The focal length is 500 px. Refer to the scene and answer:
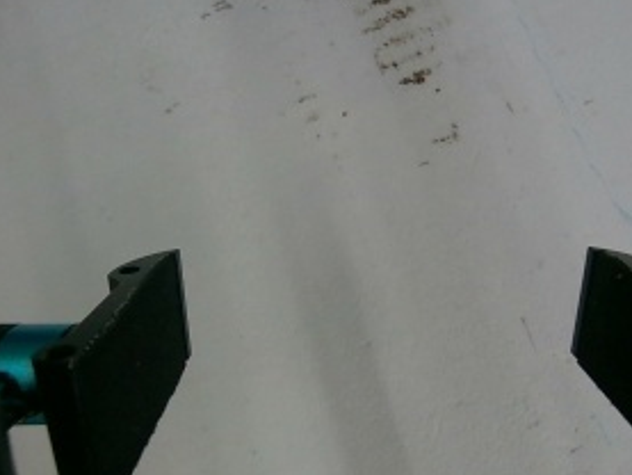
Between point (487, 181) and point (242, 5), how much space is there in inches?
5.85

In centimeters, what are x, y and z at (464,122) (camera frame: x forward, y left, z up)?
(23.8, -7.2, 5.6)

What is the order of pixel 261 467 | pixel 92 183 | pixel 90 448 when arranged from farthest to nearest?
1. pixel 92 183
2. pixel 261 467
3. pixel 90 448

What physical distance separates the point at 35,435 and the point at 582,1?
33.2 centimetres

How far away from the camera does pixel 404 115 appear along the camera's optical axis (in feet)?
0.783

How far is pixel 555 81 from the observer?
242mm

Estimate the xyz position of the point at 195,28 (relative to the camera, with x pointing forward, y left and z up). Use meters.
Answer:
(0.248, 0.060, 0.103)

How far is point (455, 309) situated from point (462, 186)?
2.28 inches

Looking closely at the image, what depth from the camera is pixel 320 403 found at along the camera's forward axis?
21.5 centimetres

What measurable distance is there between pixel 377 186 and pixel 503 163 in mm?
61

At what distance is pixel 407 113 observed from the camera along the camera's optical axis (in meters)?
0.239

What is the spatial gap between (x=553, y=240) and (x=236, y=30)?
183mm

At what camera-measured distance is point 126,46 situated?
24.7 centimetres

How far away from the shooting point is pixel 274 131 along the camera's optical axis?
0.238 meters

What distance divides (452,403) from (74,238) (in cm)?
18.7

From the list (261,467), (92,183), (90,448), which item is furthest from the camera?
(92,183)

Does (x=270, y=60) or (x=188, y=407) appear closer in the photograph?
(x=188, y=407)

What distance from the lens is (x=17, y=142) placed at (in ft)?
0.781

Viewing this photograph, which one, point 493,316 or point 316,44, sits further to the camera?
point 316,44

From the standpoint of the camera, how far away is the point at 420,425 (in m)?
0.213

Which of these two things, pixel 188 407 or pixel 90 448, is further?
pixel 188 407

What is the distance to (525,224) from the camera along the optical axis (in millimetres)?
229

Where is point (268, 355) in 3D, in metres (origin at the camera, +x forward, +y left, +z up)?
(0.219, 0.021, -0.052)
